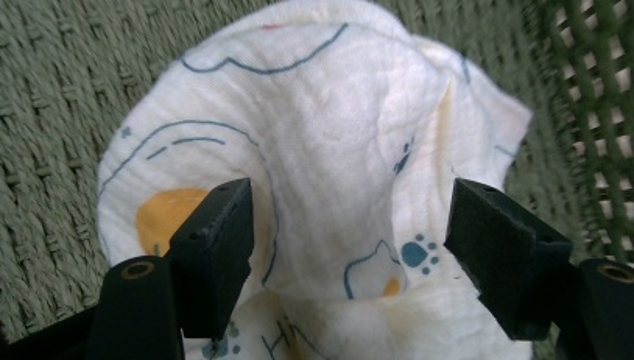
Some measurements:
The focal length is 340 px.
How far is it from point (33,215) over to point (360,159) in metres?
0.126 metres
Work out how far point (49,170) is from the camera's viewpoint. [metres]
0.129 metres
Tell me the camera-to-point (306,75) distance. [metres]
0.080 metres
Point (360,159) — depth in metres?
0.085 metres
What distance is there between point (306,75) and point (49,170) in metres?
0.112 metres
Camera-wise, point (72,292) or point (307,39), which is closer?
point (307,39)
